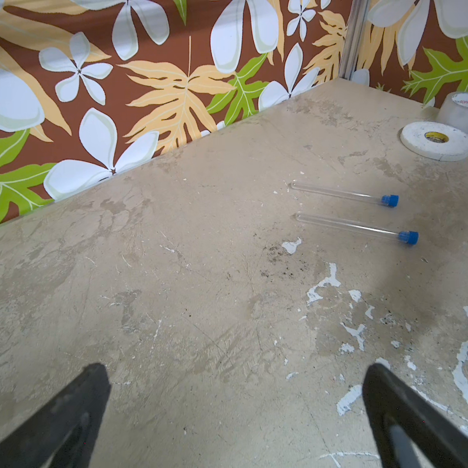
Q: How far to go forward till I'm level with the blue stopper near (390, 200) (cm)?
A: Something like 31.3 centimetres.
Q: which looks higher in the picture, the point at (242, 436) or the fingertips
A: The fingertips are higher in the picture.
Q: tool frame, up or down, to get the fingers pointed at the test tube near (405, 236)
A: It's down in the gripper's frame.
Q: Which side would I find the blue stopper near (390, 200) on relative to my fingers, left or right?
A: The blue stopper near (390, 200)? right.
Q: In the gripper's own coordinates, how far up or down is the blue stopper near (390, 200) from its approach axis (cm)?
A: You'd move 5.4 centimetres down.
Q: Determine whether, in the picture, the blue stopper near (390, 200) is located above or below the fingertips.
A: In the picture, the blue stopper near (390, 200) is above the fingertips.
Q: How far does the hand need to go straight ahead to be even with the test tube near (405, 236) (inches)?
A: Around 9.7 inches forward.
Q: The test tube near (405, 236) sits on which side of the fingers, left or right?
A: Should be right.
